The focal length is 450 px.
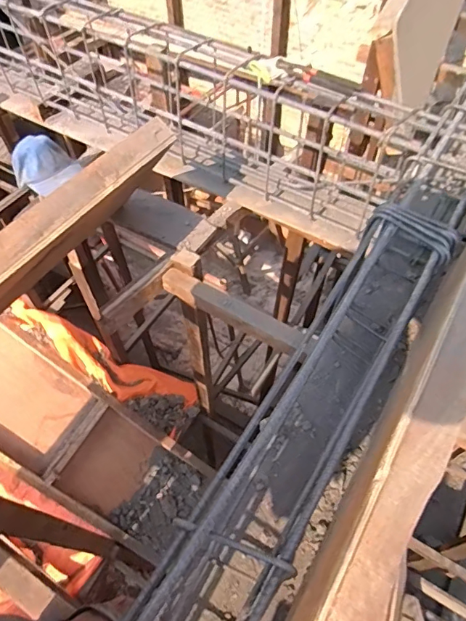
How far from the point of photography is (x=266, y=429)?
0.558 m

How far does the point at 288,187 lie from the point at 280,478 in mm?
837

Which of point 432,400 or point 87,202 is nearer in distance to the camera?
point 432,400

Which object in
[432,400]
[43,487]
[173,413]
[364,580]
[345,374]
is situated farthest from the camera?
[173,413]

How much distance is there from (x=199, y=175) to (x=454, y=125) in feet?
2.459

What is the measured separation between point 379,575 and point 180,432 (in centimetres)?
163.6

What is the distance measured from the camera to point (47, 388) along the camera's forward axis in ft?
5.522

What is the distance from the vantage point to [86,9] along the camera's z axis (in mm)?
1264

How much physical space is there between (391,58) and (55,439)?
1658mm

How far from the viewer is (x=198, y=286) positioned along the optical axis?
3.896ft

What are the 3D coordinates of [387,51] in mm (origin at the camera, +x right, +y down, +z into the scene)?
(430, -722, 1243)

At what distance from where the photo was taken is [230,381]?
236.2cm

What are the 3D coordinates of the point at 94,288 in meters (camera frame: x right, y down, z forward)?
(-0.593, -0.095, 1.909)

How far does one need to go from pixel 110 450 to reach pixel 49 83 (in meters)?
1.372

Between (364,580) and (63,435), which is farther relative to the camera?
(63,435)

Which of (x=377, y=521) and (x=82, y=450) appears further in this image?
(x=82, y=450)

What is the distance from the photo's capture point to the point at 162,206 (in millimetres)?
1362

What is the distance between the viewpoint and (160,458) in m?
1.787

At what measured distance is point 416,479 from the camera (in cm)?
53.5

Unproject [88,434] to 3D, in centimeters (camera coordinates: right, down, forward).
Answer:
(-53.7, 46.4, 165.9)

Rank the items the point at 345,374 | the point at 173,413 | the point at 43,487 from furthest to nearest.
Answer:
the point at 173,413 > the point at 43,487 > the point at 345,374

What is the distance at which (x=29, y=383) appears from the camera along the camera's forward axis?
5.457 feet

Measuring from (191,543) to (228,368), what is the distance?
1.880 m
